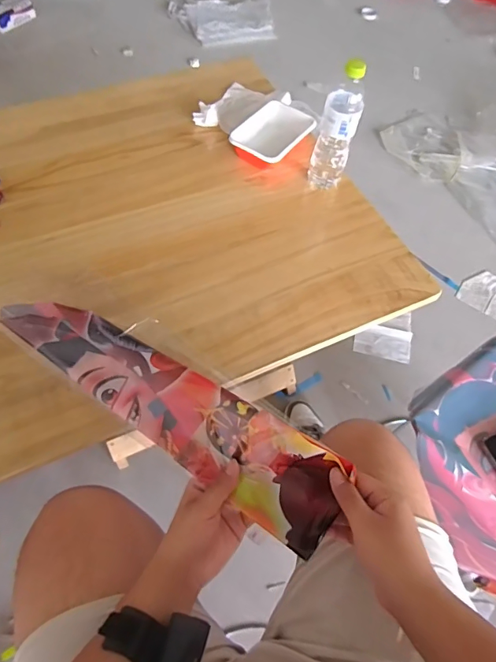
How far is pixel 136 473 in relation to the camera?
108.4cm

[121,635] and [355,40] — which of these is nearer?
[121,635]

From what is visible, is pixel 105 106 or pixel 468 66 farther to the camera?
pixel 468 66

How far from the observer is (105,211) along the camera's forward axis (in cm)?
78.2

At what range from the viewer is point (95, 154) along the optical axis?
33.20 inches

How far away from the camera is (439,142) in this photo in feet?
5.602

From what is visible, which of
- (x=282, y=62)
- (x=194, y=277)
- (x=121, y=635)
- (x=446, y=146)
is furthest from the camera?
(x=282, y=62)

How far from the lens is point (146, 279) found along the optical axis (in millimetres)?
719

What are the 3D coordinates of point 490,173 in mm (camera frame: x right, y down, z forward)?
(879, -570, 1620)

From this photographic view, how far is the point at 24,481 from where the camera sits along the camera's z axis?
1.044 m

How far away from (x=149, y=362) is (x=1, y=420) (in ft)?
0.850

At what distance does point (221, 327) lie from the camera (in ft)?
2.263

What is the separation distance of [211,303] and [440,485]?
474 millimetres

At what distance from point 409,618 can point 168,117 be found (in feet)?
3.039

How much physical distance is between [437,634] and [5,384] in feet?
1.938

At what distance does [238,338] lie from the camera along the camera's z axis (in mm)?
680

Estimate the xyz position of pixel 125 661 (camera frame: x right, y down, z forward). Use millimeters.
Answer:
(-109, 295, 398)

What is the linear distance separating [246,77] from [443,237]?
85.4 centimetres

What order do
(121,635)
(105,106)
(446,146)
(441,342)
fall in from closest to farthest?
(121,635) → (105,106) → (441,342) → (446,146)

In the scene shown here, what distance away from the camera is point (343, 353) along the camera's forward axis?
125.8 cm

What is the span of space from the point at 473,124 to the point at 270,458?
1865mm

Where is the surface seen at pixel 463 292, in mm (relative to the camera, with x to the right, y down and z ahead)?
(669, -119, 1388)
